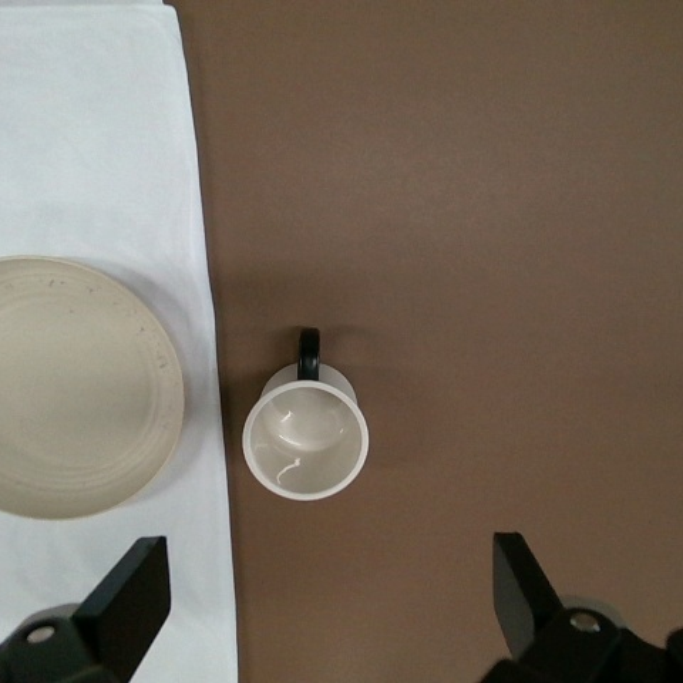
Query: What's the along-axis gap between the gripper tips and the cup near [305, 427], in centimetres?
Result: Around 33.0cm to go.
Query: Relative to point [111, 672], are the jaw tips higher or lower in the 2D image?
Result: In the 2D image, the jaw tips appear higher than point [111, 672].
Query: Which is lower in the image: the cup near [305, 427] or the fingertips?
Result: In the image, the fingertips appear lower than the cup near [305, 427].
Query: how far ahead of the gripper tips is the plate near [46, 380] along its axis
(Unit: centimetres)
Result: Around 30.8cm to go.
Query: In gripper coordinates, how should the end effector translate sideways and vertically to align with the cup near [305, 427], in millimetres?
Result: Go 42mm left and 54mm down.
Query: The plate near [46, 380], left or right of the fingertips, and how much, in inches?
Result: Roughly 10.3in left.
